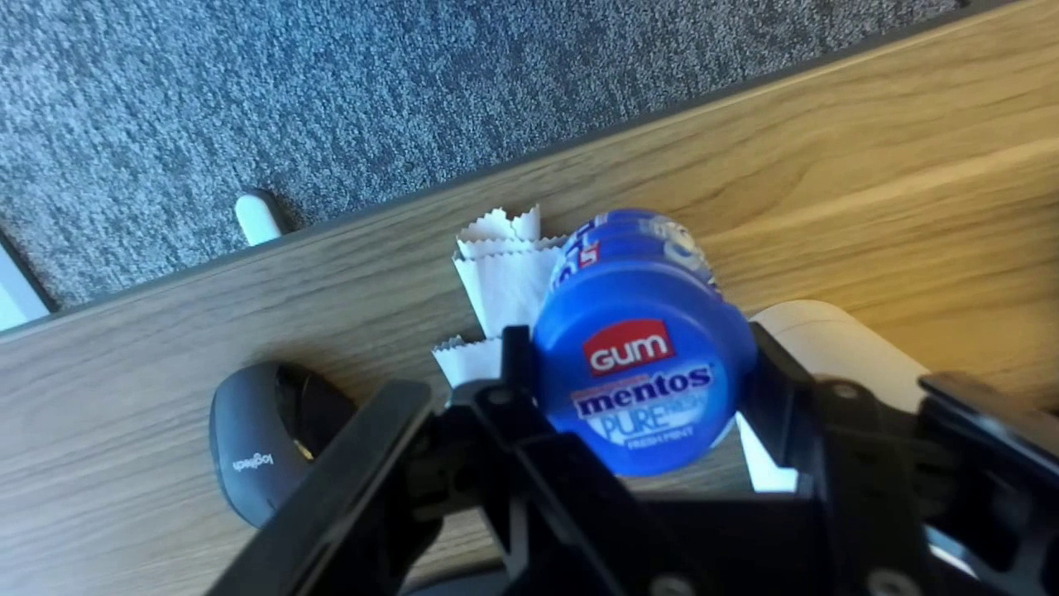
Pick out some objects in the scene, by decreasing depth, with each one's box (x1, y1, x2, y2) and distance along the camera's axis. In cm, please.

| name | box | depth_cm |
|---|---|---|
| white plastic object | [235, 190, 285, 246] | 100.9 |
| white paper wrapper | [433, 335, 502, 387] | 26.5 |
| black computer mouse | [208, 362, 356, 527] | 25.9 |
| white paper wrapper | [454, 247, 562, 339] | 25.2 |
| white paper wrapper | [458, 236, 567, 259] | 24.5 |
| white paper wrapper | [458, 205, 540, 243] | 24.4 |

